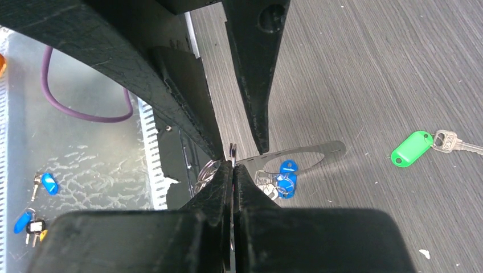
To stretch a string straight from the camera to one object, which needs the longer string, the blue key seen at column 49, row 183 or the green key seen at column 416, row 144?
the blue key
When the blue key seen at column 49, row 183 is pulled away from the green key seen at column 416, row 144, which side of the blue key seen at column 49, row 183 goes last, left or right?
right
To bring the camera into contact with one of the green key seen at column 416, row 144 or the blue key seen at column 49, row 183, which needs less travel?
the green key
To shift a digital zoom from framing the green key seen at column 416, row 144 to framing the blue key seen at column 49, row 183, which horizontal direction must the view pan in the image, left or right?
left
